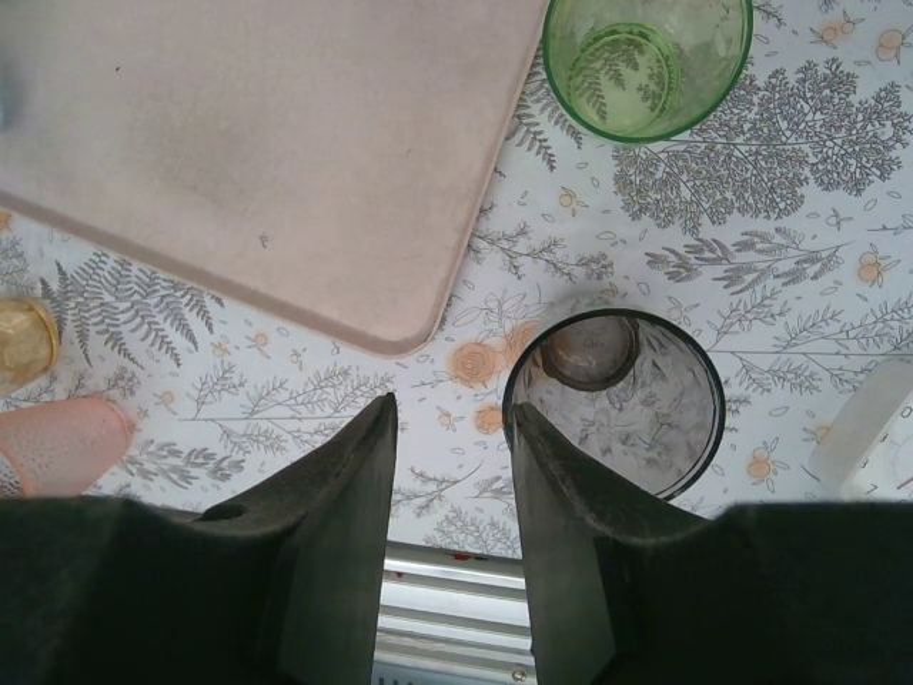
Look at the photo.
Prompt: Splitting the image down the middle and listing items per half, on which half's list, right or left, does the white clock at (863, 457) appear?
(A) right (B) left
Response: (A)

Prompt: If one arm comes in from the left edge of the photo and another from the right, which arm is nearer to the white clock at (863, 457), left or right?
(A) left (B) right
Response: (B)

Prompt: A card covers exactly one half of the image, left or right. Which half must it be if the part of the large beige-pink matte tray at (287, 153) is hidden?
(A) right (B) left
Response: (B)

